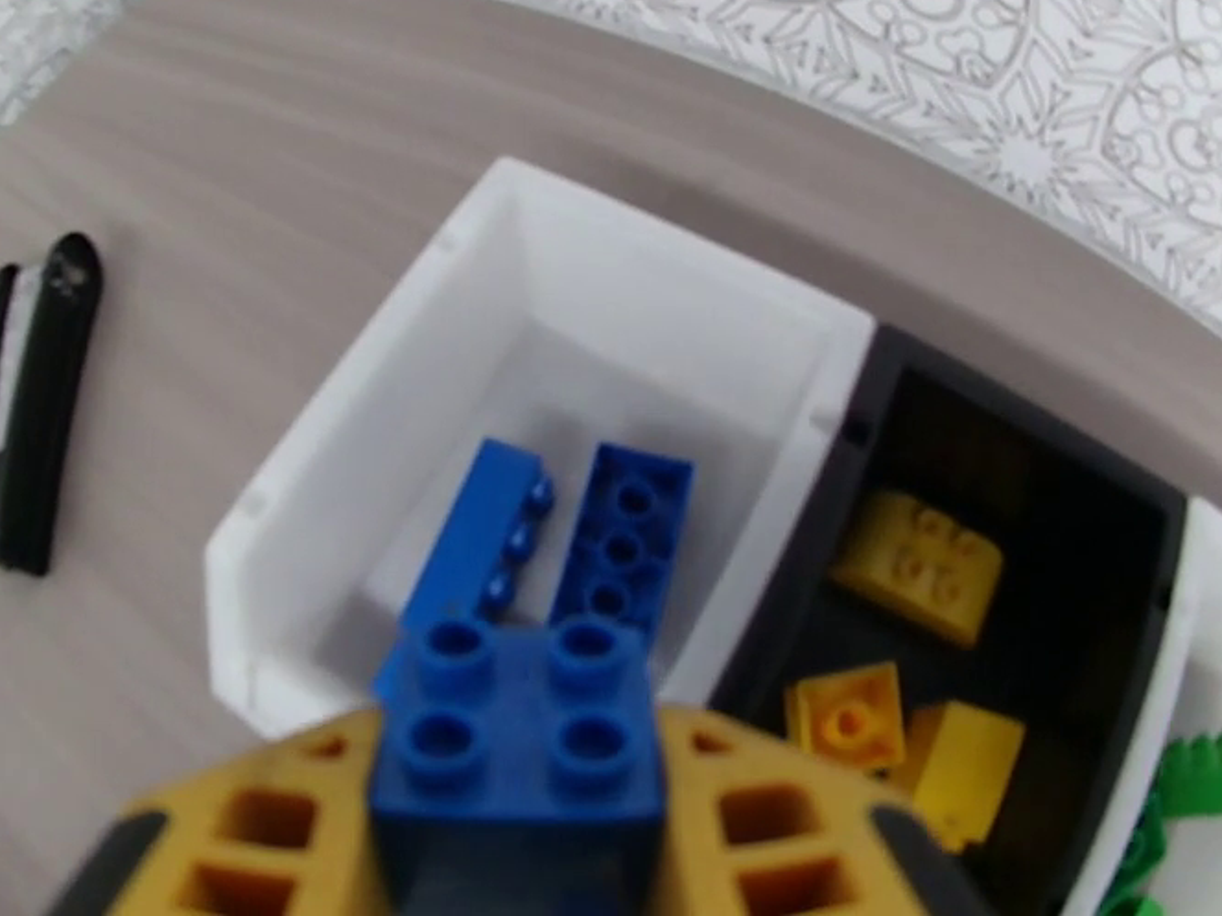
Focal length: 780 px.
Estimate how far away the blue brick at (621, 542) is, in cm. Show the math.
Physical size ≈ 3.1 cm
Endpoints: (574, 530), (672, 555)
Apparent size = √((672 − 574)² + (555 − 530)²) = 101 px
Depth = focal length × physical size / apparent size = 780 × 3.1 / 101 = 23.9 cm
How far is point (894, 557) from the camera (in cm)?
21.5
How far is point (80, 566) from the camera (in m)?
0.260
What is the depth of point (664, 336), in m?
0.244
